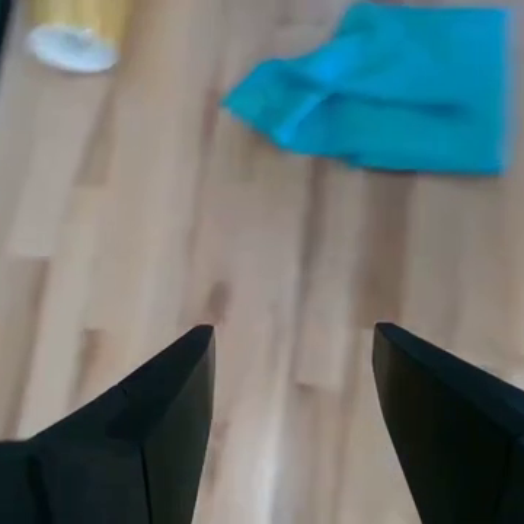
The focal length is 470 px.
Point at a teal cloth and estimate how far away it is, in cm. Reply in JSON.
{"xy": [389, 101], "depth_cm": 39.4}
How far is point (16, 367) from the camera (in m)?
0.411
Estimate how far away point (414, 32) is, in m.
0.397
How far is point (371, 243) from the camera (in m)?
0.393
